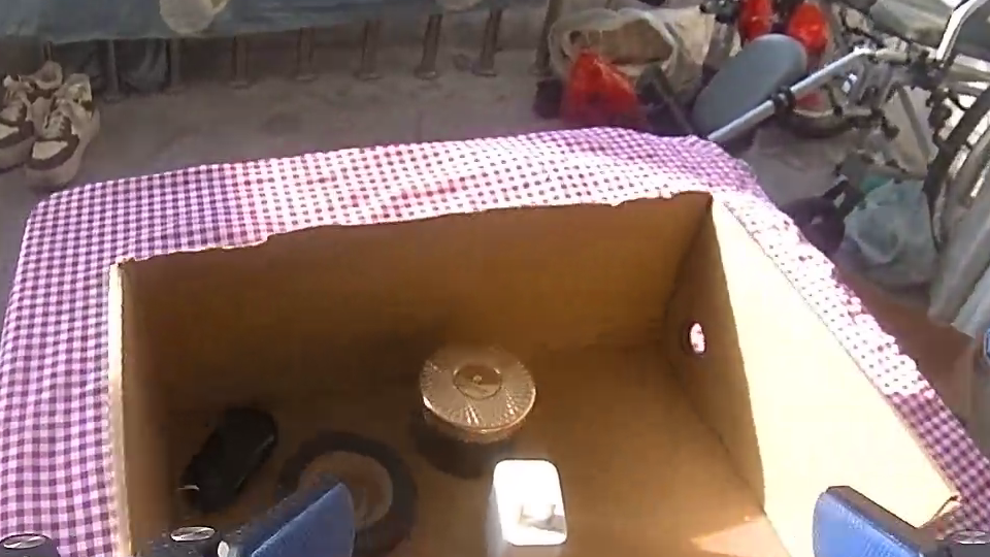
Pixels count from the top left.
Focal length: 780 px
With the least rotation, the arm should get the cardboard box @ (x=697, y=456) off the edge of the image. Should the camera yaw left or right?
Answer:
Left.
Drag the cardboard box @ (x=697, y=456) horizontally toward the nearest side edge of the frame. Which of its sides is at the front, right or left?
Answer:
Right.
